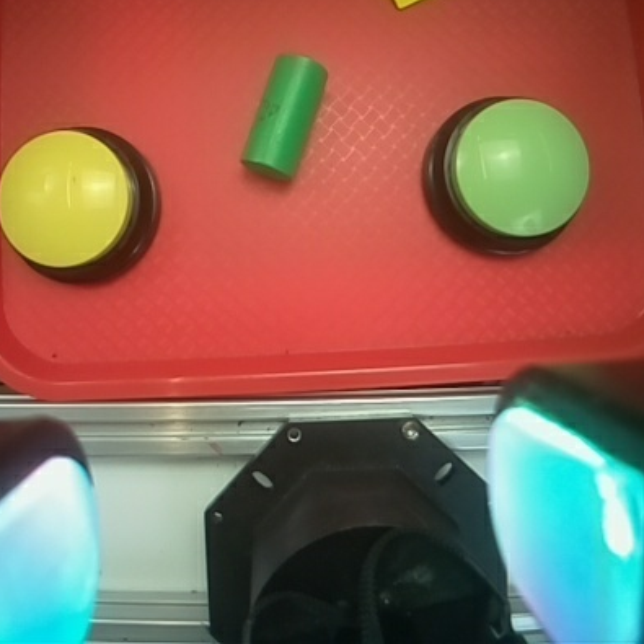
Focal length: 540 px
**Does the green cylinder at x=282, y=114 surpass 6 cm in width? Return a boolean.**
false

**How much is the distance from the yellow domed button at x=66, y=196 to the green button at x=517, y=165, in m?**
approximately 0.23 m

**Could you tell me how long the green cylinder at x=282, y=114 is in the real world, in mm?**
approximately 64 mm

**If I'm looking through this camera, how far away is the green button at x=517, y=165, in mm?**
approximately 267 mm

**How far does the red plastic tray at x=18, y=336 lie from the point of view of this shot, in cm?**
approximately 29 cm

